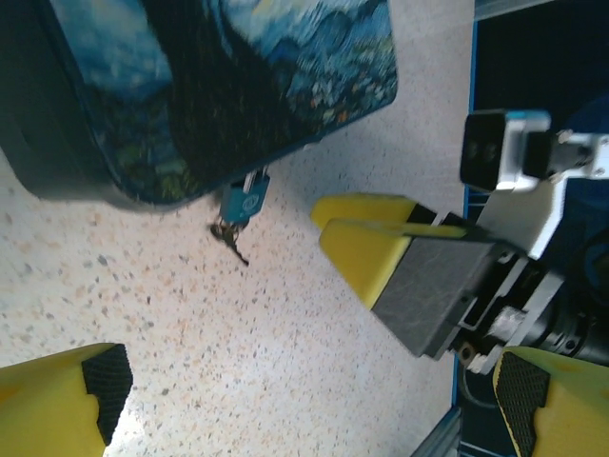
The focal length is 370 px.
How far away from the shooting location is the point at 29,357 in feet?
0.447

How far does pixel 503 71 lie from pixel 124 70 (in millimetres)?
732

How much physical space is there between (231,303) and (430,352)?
0.111 meters

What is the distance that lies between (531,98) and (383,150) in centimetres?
42.7

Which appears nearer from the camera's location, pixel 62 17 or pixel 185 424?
pixel 62 17

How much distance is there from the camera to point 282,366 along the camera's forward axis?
25.4cm

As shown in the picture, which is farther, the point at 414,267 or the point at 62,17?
the point at 414,267

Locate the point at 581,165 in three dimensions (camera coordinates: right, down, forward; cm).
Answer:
(13.2, -3.0, 17.4)

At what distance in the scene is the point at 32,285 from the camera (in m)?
0.136

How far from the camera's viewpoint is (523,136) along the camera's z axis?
170 mm

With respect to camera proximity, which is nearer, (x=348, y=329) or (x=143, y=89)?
(x=143, y=89)

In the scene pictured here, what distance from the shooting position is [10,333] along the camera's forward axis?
5.18 inches

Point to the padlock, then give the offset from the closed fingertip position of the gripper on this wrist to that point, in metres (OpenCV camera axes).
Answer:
(245, 202), offset (-0.032, -0.047, 0.096)

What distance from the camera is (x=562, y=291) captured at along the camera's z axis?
19.7 centimetres

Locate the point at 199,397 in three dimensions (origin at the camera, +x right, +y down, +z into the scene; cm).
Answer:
(-5.7, 9.2, 19.9)

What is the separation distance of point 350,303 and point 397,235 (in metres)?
0.186

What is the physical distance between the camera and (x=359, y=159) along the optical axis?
1.075ft

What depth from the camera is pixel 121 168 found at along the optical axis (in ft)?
0.286
